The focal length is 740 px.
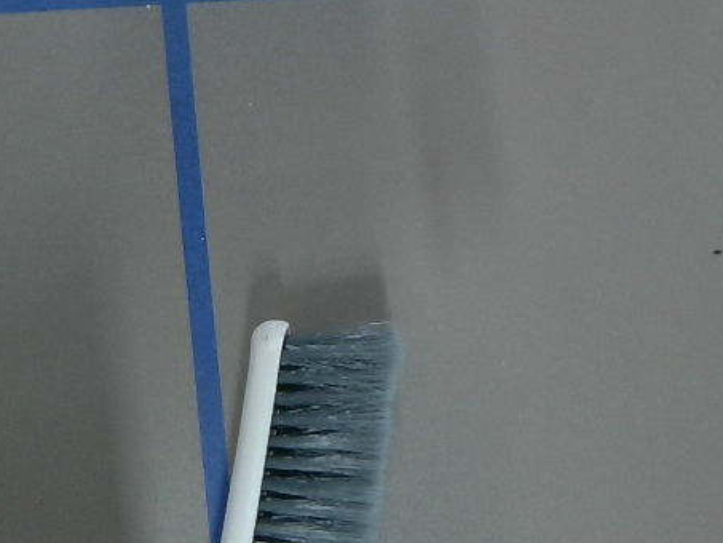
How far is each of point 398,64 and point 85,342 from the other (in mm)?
173

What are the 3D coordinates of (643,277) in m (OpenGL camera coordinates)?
(0.125, -0.002, -0.330)

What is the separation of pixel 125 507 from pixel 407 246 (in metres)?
0.158

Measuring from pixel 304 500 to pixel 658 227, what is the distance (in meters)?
0.193

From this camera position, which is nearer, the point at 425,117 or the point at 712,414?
the point at 425,117

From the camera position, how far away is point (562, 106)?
321mm

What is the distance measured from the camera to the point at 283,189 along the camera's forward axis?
307mm

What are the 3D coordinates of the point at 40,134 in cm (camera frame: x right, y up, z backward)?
(-12.9, 5.5, -29.3)

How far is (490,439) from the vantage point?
325 mm

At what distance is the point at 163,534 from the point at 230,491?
1.60 inches

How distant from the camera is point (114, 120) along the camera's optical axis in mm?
296

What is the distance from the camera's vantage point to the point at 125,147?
0.976 feet

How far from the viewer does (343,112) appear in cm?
30.9

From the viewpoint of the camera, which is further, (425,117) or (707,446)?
(707,446)

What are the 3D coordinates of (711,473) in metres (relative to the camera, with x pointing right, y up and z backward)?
(0.157, -0.090, -0.338)

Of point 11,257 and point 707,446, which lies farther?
point 707,446

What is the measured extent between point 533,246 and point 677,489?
12.7cm

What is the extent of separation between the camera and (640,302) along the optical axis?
330 mm

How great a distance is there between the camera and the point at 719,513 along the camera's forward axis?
1.115 feet

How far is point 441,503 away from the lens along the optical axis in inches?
12.75

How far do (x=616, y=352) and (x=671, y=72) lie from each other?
0.417 feet
